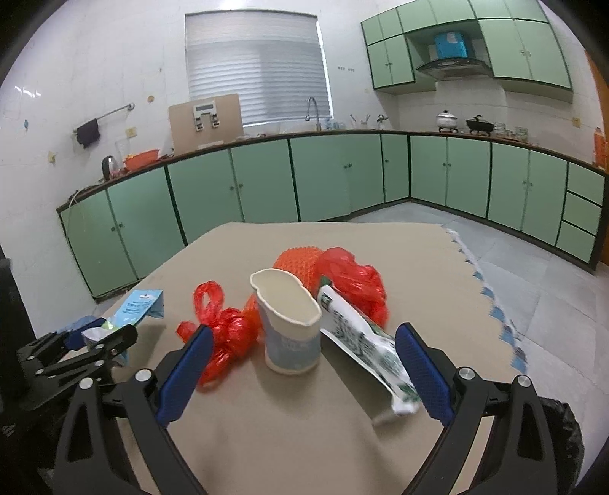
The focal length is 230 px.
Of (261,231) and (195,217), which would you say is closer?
(261,231)

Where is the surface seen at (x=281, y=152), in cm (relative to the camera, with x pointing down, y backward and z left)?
(-76.1, -155.3, 16.9)

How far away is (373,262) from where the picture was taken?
1.072ft

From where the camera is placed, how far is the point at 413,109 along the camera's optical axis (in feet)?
7.594

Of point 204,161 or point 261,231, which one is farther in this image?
point 204,161

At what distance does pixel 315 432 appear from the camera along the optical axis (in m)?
0.133

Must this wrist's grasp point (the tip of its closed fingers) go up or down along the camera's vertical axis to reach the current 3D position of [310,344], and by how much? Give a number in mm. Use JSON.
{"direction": "down", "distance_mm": 27}

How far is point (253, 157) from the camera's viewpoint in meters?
1.476

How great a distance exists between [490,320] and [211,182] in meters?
1.577

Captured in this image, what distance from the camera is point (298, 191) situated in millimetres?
1731

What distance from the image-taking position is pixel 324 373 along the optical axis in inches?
7.20

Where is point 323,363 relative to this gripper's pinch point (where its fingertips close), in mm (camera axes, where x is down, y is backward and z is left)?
(56, -63, -15)

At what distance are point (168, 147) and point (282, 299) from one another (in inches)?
78.25

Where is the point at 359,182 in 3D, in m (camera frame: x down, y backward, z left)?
(-0.672, -1.956, -0.482)

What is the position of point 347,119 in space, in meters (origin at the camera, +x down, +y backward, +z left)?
(-1.551, -2.253, -0.477)

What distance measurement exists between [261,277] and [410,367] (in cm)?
13.4

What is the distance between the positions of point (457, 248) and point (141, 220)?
5.309ft

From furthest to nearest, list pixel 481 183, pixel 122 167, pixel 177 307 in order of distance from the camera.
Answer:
pixel 481 183 → pixel 122 167 → pixel 177 307

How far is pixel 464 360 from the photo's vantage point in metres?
0.154

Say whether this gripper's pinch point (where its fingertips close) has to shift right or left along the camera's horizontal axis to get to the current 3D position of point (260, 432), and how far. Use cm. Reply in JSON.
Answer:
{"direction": "left", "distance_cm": 3.4}

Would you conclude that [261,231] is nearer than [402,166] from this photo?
Yes

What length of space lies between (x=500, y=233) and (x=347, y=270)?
2.028 meters

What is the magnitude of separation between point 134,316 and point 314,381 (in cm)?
19.4

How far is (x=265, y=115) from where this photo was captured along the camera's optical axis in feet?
6.132

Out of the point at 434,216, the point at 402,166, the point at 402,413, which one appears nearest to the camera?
the point at 402,413

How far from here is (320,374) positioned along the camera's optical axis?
7.17 inches

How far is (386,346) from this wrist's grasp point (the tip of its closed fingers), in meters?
0.066
